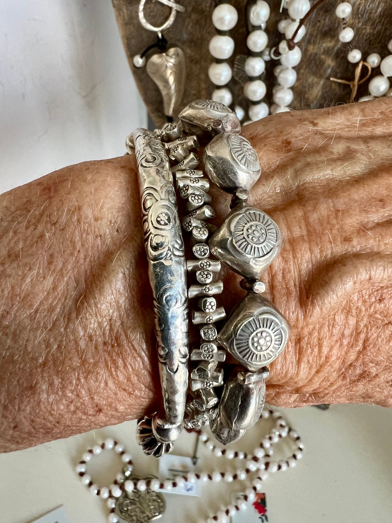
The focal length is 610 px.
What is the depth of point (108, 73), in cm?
22.1
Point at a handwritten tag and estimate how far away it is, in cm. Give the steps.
Pixel: (178, 469)
Edge pixels: (163, 455), (199, 497)
Apparent size = √((199 − 163)² + (497 − 455)²) = 55 px
Physical size ≈ 1.9 cm
Distance = focal length × physical size / apparent size = 610 × 1.9 / 55 = 21.1 cm
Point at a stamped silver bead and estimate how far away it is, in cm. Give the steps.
Pixel: (254, 332)
Edge pixels: (248, 369), (262, 295)
Apparent size = √((262 − 248)² + (369 − 295)²) = 75 px
Physical size ≈ 1.6 cm
Distance = focal length × physical size / apparent size = 610 × 1.6 / 75 = 13.0 cm
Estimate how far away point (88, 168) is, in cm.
14.1
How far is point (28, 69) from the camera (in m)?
0.187
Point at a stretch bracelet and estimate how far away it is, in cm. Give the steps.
Pixel: (205, 262)
Edge pixels: (197, 102), (221, 442)
Apparent size = √((221 − 197)² + (442 − 102)²) = 341 px
Physical size ≈ 7.2 cm
Distance = focal length × physical size / apparent size = 610 × 7.2 / 341 = 12.9 cm
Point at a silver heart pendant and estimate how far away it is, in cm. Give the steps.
Pixel: (169, 77)
Edge pixels: (167, 50), (172, 116)
Apparent size = √((172 − 167)² + (116 − 50)²) = 66 px
Physical size ≈ 2.2 cm
Distance = focal length × physical size / apparent size = 610 × 2.2 / 66 = 20.3 cm
